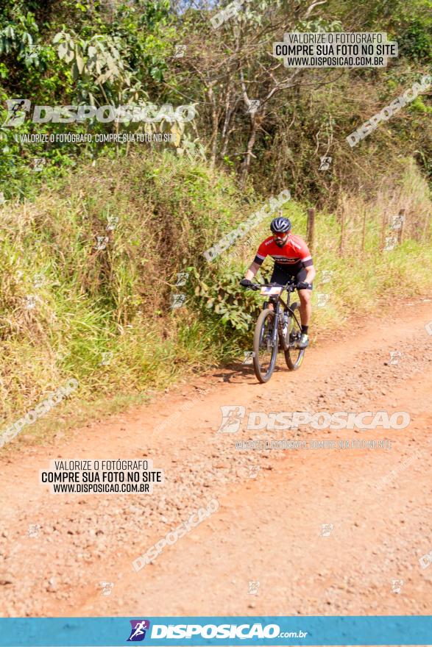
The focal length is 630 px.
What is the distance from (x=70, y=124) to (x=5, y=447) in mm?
5567

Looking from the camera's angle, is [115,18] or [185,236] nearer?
[185,236]

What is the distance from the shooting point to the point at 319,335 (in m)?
9.71

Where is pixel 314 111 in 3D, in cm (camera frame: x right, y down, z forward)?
(225, -484, 1445)

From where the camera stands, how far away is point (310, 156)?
14602 millimetres

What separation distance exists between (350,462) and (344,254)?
23.0 feet

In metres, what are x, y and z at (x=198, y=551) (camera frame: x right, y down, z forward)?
(-0.12, 1.57, 4.38)

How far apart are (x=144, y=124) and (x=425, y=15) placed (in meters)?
11.4

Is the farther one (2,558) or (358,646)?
(2,558)

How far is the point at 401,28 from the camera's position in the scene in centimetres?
1689

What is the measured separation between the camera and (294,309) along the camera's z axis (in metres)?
8.48

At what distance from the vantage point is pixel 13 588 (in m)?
4.03

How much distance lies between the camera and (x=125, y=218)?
8148 millimetres

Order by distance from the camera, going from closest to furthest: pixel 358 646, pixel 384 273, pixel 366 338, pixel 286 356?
pixel 358 646 → pixel 286 356 → pixel 366 338 → pixel 384 273

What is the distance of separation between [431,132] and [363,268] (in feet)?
22.0

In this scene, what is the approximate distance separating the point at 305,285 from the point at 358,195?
741 centimetres

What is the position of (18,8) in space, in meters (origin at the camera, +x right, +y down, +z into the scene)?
(-2.92, -4.67, 9.39)

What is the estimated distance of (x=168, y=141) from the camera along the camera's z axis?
9.60 metres

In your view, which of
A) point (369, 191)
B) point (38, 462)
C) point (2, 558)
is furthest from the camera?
point (369, 191)

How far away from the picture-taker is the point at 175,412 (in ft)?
22.5

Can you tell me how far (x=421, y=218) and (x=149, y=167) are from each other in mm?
8283

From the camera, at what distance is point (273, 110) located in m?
14.2

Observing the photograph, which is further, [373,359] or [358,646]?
[373,359]
